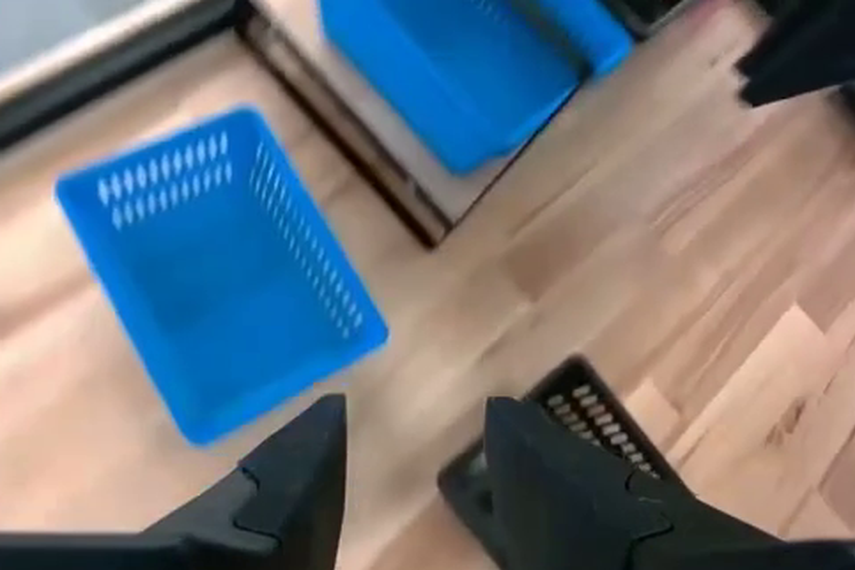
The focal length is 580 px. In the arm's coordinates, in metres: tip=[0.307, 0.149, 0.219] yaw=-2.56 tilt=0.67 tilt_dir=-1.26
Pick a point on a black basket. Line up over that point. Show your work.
Black basket: pixel (572, 395)
Spot straight below the gripper: (309, 472)
Gap right in the image ≈ 0.153 m
Gap up in the image ≈ 0.045 m
Image right, in the arm's axes = (cos(yaw), sin(yaw)) = (cos(-2.56), sin(-2.56)) = (-0.836, -0.549)
Image up, in the arm's axes = (-sin(yaw), cos(yaw)) = (0.549, -0.836)
Move = gap right × image right + gap up × image up = 0.153 × (-0.836, -0.549) + 0.045 × (0.549, -0.836) = (-0.103, -0.122) m
Goal = tip + move = (0.307, 0.149) + (-0.103, -0.122) = (0.204, 0.027) m
Distance to move = √((-0.103)² + (-0.122)²) = 0.160 m
Lined up to begin with (within 0.02 m)? 0.160 ≥ 0.02, so no
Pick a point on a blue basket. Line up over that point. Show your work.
Blue basket: pixel (241, 301)
Spot straight below the gripper: (309, 472)
Gap right in the image ≈ -0.045 m
Gap up in the image ≈ 0.099 m
Image right, in the arm's axes = (cos(yaw), sin(yaw)) = (cos(-2.56), sin(-2.56)) = (-0.836, -0.549)
Image up, in the arm's axes = (-sin(yaw), cos(yaw)) = (0.549, -0.836)
Move = gap right × image right + gap up × image up = -0.045 × (-0.836, -0.549) + 0.099 × (0.549, -0.836) = (0.092, -0.058) m
Goal = tip + move = (0.307, 0.149) + (0.092, -0.058) = (0.399, 0.091) m
Distance to move = √(0.092² + (-0.058)²) = 0.109 m
Lined up to begin with (within 0.02 m)? 0.109 ≥ 0.02, so no
